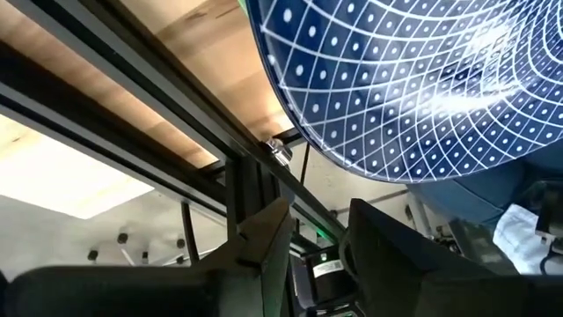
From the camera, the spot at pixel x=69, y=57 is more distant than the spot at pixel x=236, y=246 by 59 millimetres.
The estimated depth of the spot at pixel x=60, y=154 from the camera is 173 millimetres.
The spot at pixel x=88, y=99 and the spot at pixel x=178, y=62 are 53 millimetres apart.
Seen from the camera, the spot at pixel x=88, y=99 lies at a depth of 145 millimetres.
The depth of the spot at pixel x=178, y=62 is 136 millimetres.
